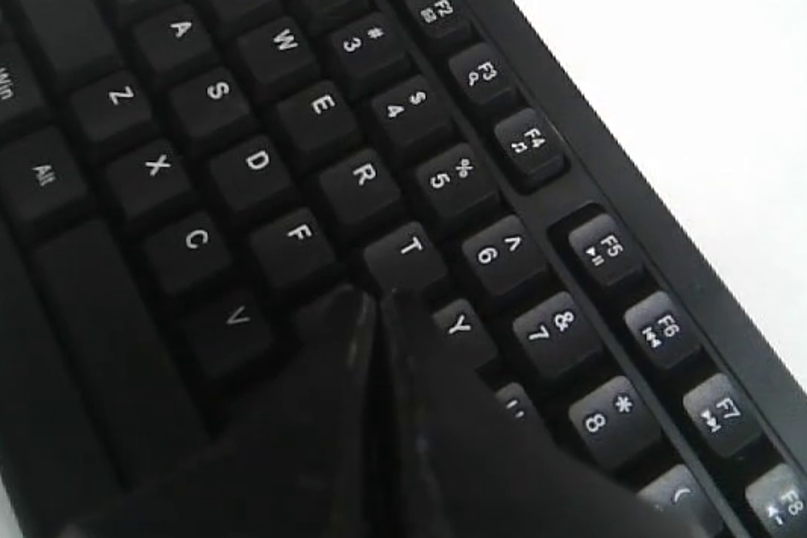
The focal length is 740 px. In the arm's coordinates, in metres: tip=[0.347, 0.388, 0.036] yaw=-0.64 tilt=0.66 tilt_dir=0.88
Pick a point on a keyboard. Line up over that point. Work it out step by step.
Keyboard: at (238, 88)
Going straight down, the gripper lands at: (365, 389)
Gap right in the image ≈ -0.029 m
Gap up in the image ≈ 0.064 m
Image right, in the arm's axes = (cos(yaw), sin(yaw)) = (cos(-0.64), sin(-0.64)) = (0.802, -0.597)
Image up, in the arm's axes = (-sin(yaw), cos(yaw)) = (0.597, 0.802)
Move = gap right × image right + gap up × image up = -0.029 × (0.802, -0.597) + 0.064 × (0.597, 0.802) = (0.015, 0.069) m
New position = tip + move = (0.347, 0.388) + (0.015, 0.069) = (0.362, 0.457) m
Length of the move = √(0.015² + 0.069²) = 0.071 m
Lined up to begin with (within 0.02 m)? 0.071 ≥ 0.02, so no
